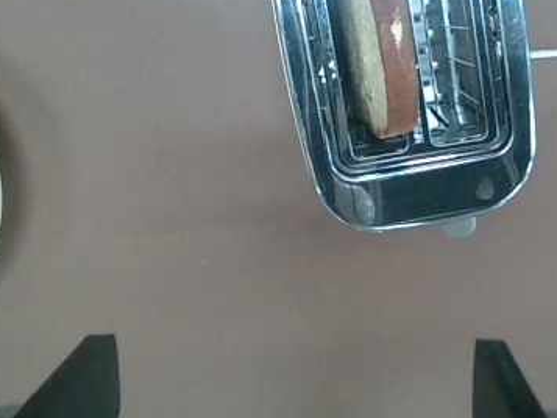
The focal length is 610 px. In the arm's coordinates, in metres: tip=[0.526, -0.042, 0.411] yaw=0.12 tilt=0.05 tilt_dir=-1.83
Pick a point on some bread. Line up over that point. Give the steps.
Bread: at (375, 17)
Going straight down, the gripper lands at: (329, 166)
Error right in the image ≈ 0.028 m
Error up in the image ≈ 0.094 m
Image right, in the arm's axes = (cos(yaw), sin(yaw)) = (cos(0.12), sin(0.12)) = (0.993, 0.120)
Image up, in the arm's axes = (-sin(yaw), cos(yaw)) = (-0.120, 0.993)
Move = error right · image right + error up · image up = 0.028 · (0.993, 0.120) + 0.094 · (-0.120, 0.993) = (0.017, 0.097) m
Goal = tip + move = (0.526, -0.042) + (0.017, 0.097) = (0.543, 0.055) m
Length of the move = √(0.017² + 0.097²) = 0.098 m
Lined up before moving (within 0.02 m)? 0.098 ≥ 0.02, so no
